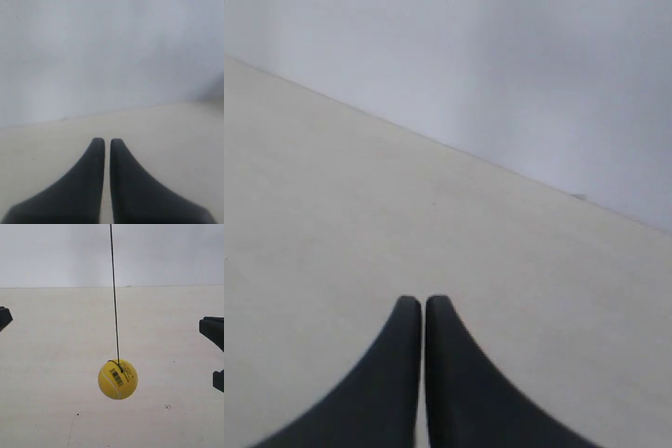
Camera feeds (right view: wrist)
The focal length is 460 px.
> Okay, the surface at [348, 220] versus the surface at [352, 62]: which one's closer to the camera?
the surface at [348, 220]
> Okay, the surface at [363, 306] versus the surface at [476, 421]: which one's closer to the camera?
the surface at [476, 421]
> Okay, the surface at [655, 401] versus the surface at [523, 265]: which one's closer to the camera?
the surface at [655, 401]
> How far away does the surface at [613, 59] sit from the point where this was shot? No need to be exact.
51 cm
